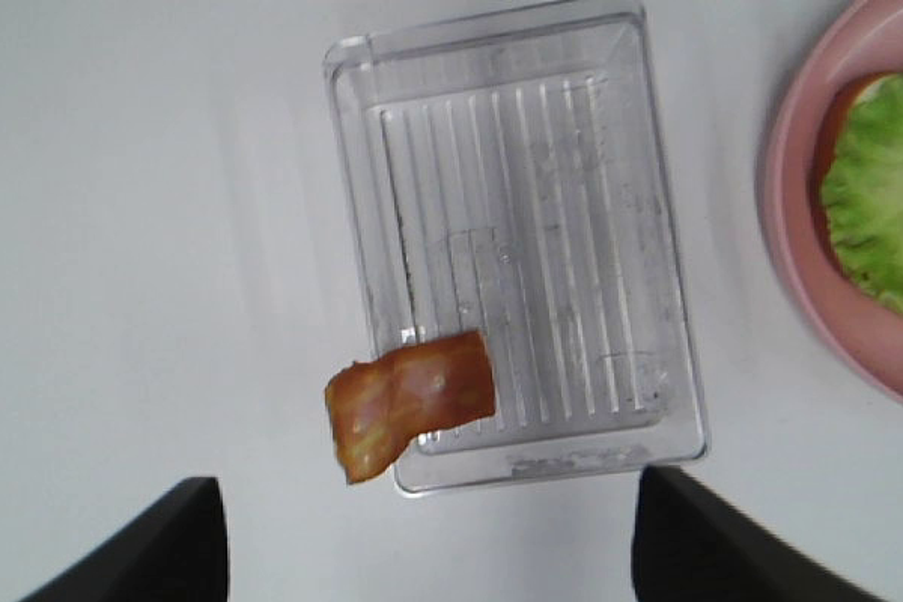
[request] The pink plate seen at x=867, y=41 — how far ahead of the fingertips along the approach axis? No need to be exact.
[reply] Approximately 25 cm.
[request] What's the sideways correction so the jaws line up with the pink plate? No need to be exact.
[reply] Right 20 cm.
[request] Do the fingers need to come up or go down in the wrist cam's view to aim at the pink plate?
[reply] Up.
